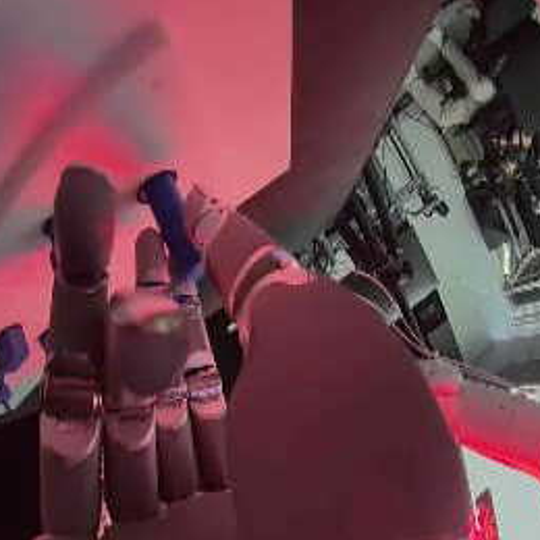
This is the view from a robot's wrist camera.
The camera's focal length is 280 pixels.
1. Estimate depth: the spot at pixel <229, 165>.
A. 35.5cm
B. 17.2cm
B. 17.2cm
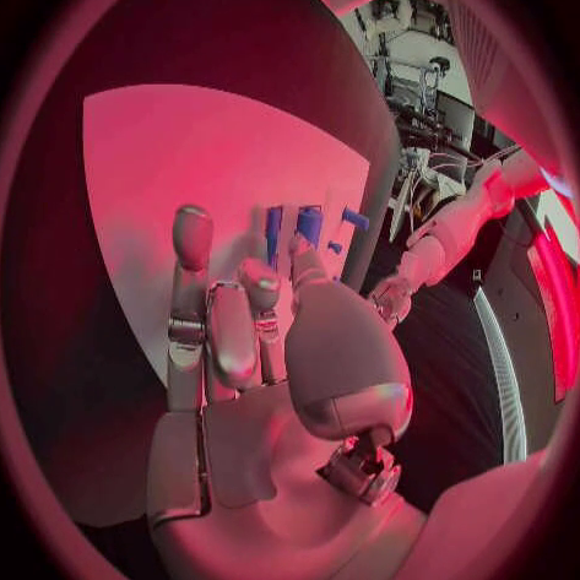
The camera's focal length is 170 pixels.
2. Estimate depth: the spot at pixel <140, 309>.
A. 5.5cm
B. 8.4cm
B. 8.4cm
